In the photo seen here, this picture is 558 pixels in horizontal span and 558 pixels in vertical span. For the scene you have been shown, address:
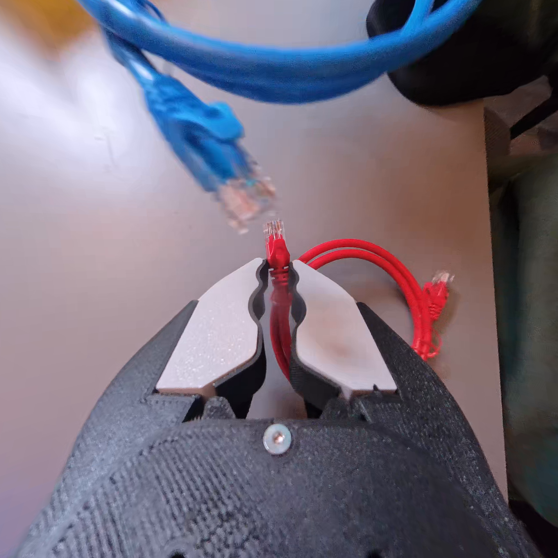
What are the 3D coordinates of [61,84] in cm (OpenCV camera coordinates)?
(-16.0, -14.4, 17.3)

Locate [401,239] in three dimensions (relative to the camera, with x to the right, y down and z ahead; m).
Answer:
(0.103, -0.034, 0.197)

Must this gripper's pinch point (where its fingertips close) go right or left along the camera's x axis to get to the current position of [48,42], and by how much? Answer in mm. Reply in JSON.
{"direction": "left", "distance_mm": 173}

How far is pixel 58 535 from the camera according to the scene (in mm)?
38

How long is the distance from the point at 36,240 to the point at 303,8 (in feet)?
0.996

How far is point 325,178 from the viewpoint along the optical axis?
0.643ft

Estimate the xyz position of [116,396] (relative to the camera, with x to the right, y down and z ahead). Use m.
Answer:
(-0.042, 0.031, 0.061)

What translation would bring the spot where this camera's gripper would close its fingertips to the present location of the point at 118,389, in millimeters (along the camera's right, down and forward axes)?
(-43, 39, -81)

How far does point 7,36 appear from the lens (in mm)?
172

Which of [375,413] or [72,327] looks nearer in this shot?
[375,413]

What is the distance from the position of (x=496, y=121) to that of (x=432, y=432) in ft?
1.587

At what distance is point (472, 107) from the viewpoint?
23.6cm

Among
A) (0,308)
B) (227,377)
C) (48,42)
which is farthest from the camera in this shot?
(48,42)

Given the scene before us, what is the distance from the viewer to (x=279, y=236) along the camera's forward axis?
0.137 m

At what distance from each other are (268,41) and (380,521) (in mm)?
308

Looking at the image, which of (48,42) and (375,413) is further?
(48,42)

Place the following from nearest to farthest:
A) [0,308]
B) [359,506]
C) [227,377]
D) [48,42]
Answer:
[359,506], [227,377], [0,308], [48,42]

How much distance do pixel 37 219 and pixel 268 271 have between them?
158 mm

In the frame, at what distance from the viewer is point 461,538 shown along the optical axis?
3.8cm

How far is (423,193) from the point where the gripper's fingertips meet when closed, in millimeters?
159

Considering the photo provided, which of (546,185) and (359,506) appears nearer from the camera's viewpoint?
(359,506)

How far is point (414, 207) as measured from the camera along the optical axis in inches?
8.06

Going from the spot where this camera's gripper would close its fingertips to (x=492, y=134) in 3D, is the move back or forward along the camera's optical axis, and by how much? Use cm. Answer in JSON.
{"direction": "forward", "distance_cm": 19.1}

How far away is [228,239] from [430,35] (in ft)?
0.464

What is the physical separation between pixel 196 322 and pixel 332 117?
0.704 feet

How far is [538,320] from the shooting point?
0.180 m

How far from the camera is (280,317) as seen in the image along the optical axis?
0.456 ft
